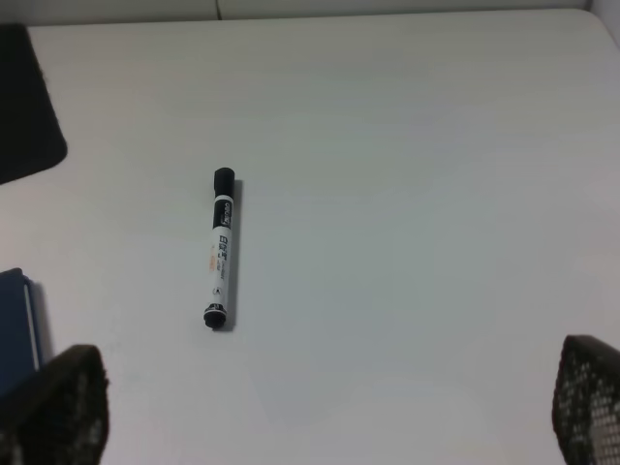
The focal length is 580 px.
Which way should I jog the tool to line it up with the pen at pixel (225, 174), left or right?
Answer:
left
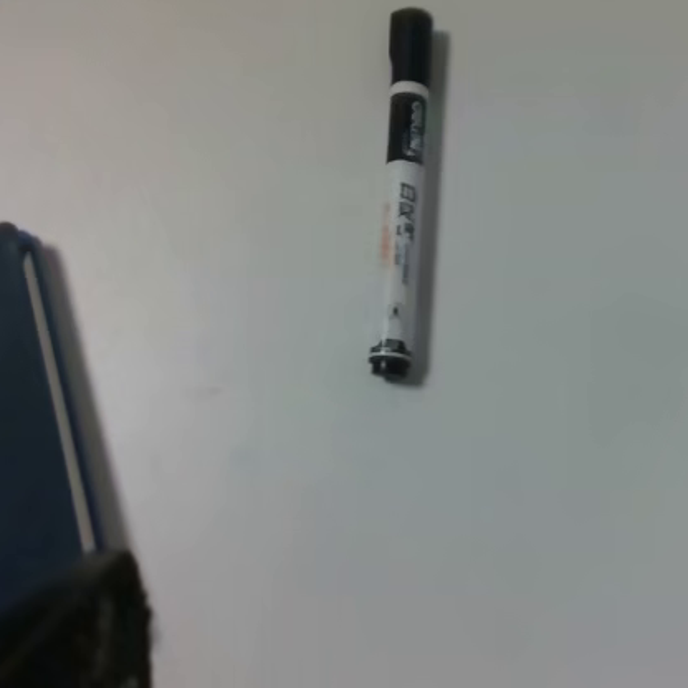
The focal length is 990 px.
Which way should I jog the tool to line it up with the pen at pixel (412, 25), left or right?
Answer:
left
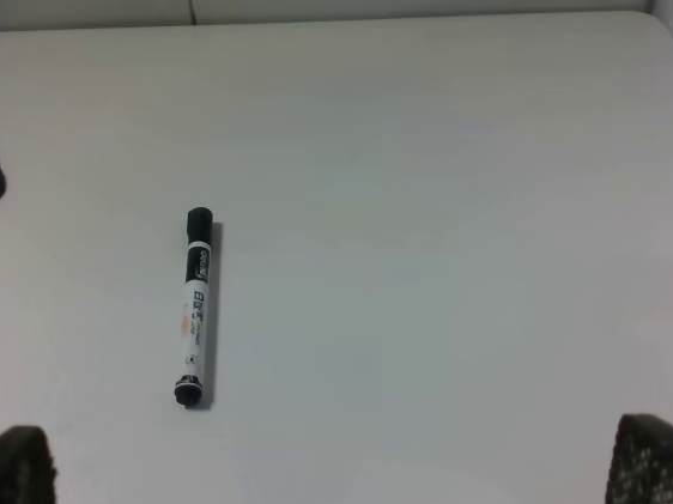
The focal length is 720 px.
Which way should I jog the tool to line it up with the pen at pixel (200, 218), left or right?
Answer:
left
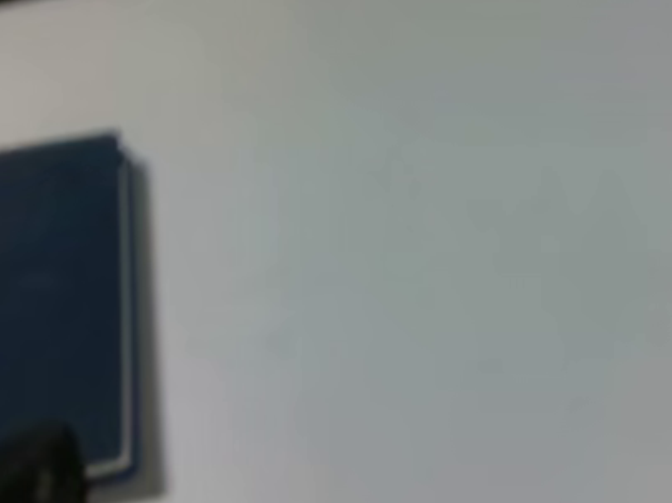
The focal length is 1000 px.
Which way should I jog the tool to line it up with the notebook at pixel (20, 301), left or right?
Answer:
left
